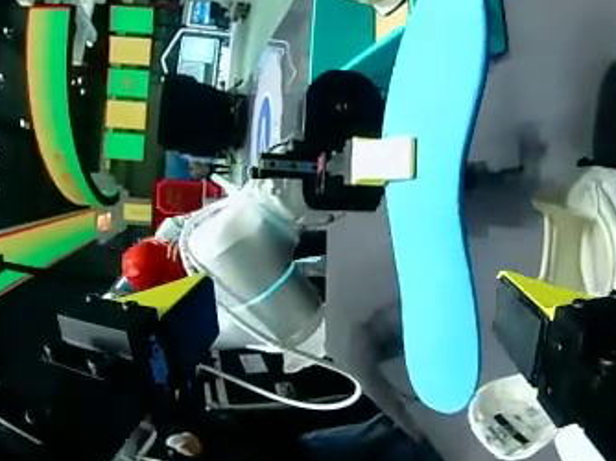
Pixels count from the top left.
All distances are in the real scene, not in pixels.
Report the point-to-point distance between the spot at pixel (434,82) and the spot at pixel (124,74). Answer in a sentence. The distance of the spot at pixel (434,82) from the spot at pixel (124,74) is about 8.13 meters.
From the viewpoint of this shot, is the spot at pixel (489,308) under 0.98 meters away? yep
depth of the spot at pixel (34,279)
Answer in a sentence. From where the picture was taken, the spot at pixel (34,279) is about 6.42 meters away.
